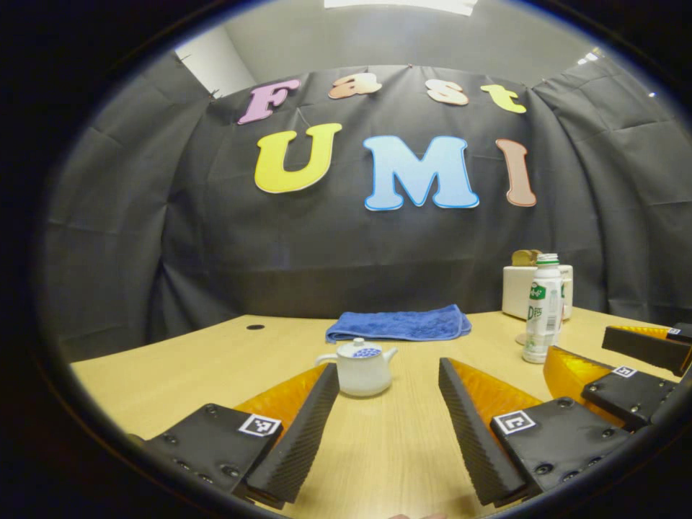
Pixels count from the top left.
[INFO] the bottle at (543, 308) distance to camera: 25 cm.
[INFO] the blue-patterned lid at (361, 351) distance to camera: 28 cm.
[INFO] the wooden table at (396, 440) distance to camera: 16 cm.
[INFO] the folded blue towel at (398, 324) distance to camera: 52 cm.
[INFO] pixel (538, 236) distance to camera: 61 cm.
